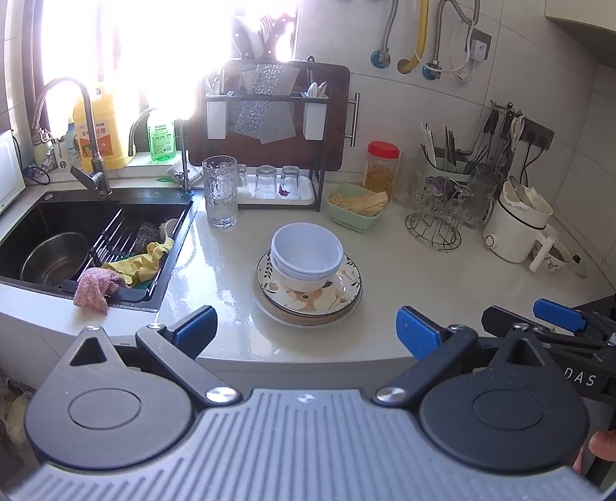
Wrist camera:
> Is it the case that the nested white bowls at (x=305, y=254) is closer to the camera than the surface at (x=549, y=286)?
Yes.
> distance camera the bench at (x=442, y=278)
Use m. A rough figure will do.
Approx. 0.60m.
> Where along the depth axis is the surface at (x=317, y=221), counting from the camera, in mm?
Approx. 718mm.
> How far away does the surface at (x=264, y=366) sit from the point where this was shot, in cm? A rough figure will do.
Approx. 41cm.
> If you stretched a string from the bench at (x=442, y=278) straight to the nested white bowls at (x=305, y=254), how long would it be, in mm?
Approx. 325mm.
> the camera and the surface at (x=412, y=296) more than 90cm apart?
No.
